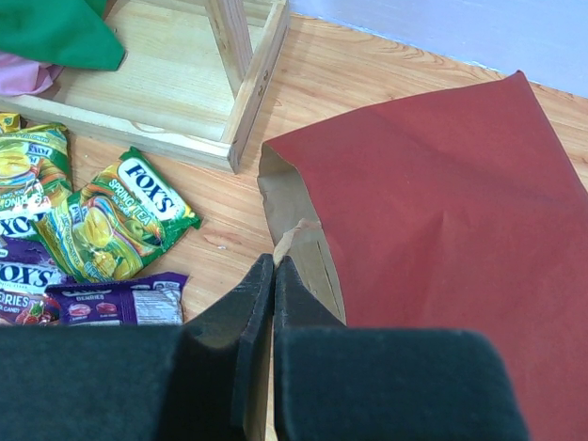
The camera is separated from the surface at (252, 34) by 50.5 cm.
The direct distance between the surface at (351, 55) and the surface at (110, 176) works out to 35.0 cm.
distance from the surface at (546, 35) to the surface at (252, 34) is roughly 36.2 cm
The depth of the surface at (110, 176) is 43.3 cm.
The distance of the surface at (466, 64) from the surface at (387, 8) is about 13.0 cm.
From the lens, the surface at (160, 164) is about 46.4 cm away.
